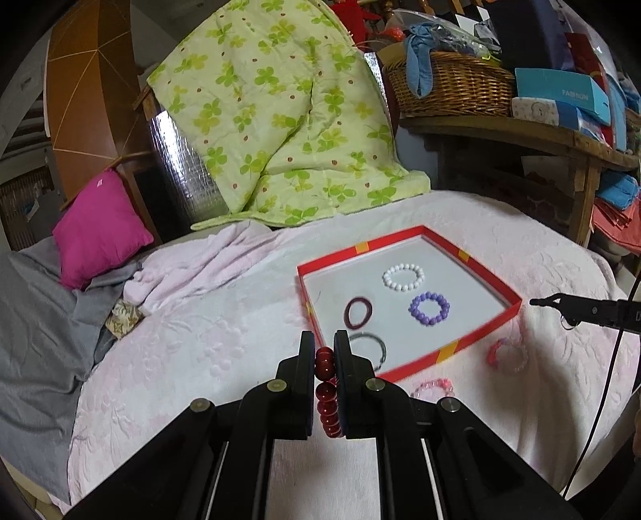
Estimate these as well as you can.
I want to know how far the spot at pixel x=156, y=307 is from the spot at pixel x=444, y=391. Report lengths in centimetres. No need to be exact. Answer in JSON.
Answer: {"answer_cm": 66}
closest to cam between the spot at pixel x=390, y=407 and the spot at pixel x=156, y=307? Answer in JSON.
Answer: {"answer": "spot at pixel x=390, y=407"}
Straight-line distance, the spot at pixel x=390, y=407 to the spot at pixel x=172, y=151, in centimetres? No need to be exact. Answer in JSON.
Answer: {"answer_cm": 116}
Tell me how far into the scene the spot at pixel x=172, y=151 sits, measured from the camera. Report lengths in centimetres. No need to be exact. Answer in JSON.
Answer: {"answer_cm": 83}
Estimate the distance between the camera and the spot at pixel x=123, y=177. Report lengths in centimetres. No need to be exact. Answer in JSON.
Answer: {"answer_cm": 64}
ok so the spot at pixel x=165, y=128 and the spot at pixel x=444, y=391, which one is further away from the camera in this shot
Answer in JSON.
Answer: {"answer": "spot at pixel x=165, y=128"}
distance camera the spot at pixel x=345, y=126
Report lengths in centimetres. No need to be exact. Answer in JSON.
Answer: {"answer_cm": 84}
